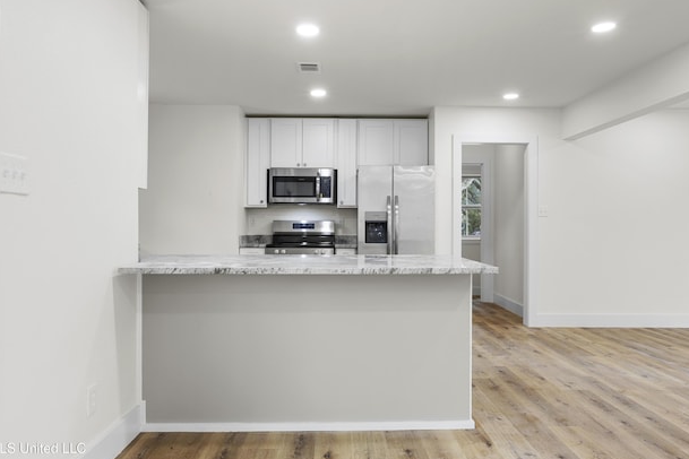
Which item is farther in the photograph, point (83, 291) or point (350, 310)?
point (350, 310)

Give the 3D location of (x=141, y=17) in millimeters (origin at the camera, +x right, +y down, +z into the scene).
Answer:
(-1154, -1209, 2608)

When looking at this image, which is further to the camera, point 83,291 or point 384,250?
point 384,250

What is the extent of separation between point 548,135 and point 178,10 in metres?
3.92

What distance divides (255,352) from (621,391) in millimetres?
2422

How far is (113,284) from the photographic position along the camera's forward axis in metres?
2.11

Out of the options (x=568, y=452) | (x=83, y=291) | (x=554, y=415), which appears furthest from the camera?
(x=554, y=415)

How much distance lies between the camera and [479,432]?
2.39 metres

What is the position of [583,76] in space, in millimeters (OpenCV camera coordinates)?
(2049, -1316, 3895)

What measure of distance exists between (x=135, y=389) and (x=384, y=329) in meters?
1.33

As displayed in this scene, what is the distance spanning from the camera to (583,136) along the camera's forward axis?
4793 millimetres

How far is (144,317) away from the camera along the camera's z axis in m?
2.42

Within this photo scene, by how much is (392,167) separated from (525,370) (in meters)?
2.36

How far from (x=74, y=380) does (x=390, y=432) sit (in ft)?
4.96

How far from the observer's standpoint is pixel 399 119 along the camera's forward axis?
5.28 m

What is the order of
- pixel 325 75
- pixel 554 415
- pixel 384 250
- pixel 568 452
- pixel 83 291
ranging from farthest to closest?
pixel 384 250 > pixel 325 75 > pixel 554 415 > pixel 568 452 > pixel 83 291

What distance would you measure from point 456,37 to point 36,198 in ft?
8.77

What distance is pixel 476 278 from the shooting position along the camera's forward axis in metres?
7.42

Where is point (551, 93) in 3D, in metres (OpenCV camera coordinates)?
(2.00, -1.32, 4.38)

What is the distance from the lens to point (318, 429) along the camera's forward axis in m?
2.41

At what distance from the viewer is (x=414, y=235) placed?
4771mm

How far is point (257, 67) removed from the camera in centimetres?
371

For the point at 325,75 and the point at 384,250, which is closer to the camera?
the point at 325,75
